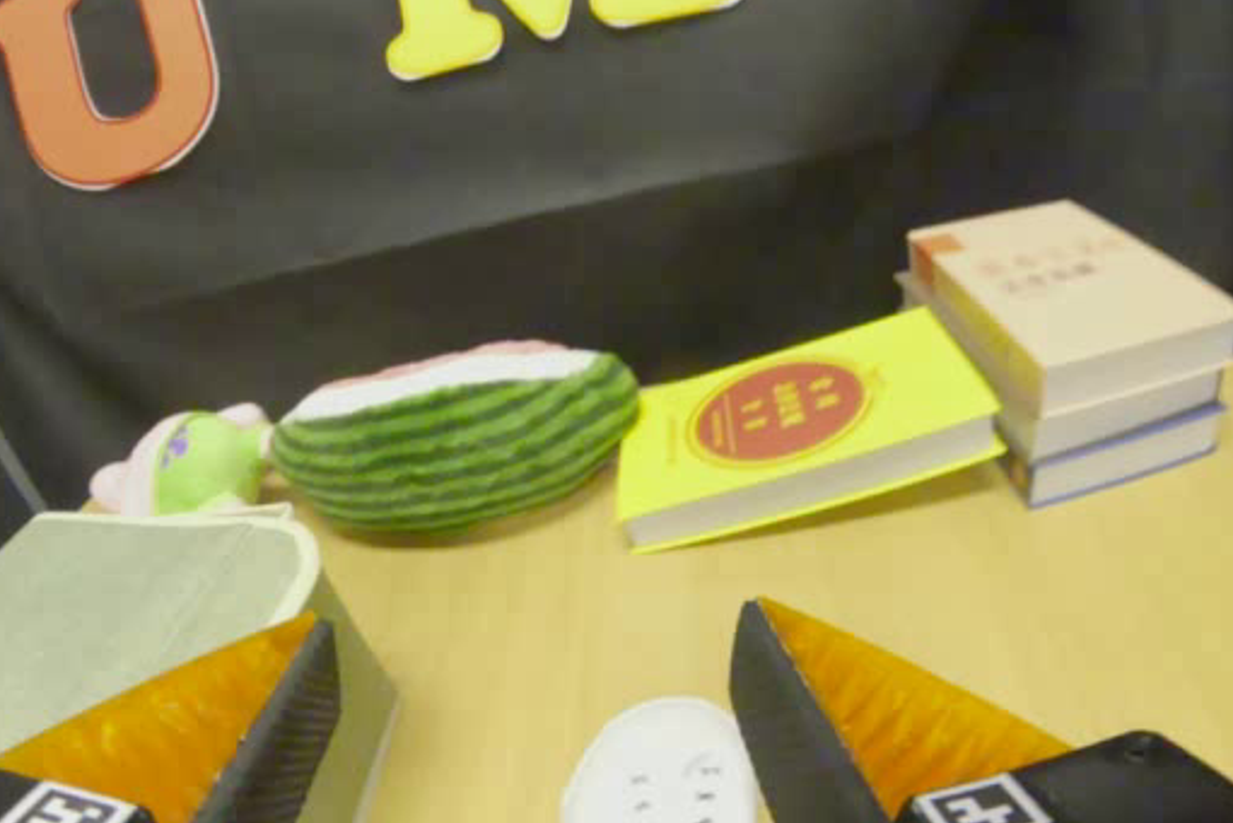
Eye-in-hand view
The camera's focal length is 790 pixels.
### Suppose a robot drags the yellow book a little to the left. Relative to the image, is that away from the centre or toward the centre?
toward the centre

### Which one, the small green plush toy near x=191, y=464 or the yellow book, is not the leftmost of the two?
the yellow book

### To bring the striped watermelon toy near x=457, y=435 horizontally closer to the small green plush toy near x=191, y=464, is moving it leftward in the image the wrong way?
no

